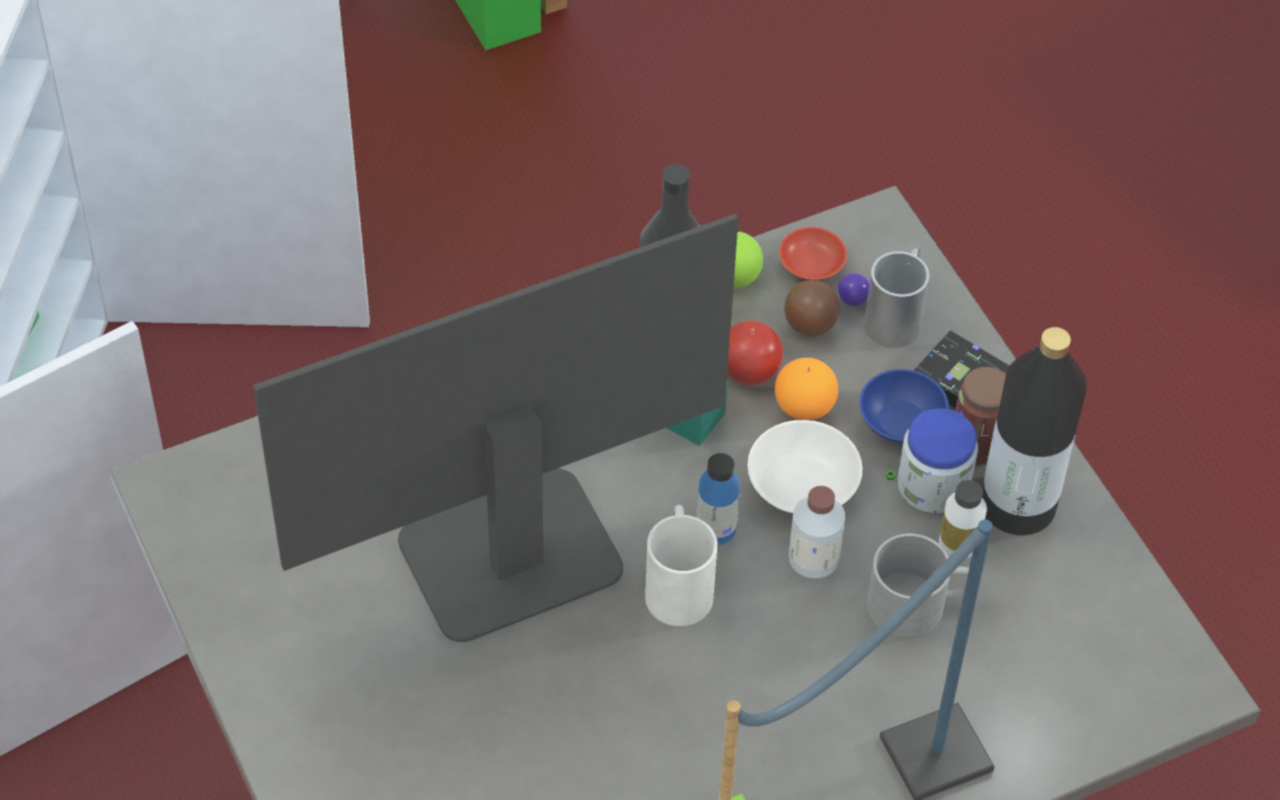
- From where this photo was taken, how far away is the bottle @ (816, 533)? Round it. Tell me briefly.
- Looks like 3.1 metres.
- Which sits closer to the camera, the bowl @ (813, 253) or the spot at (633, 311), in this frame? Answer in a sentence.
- That would be the spot at (633, 311).
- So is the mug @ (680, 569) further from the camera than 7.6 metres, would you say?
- Nope
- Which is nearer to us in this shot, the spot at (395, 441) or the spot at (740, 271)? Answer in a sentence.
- The spot at (395, 441) is nearer the lens.
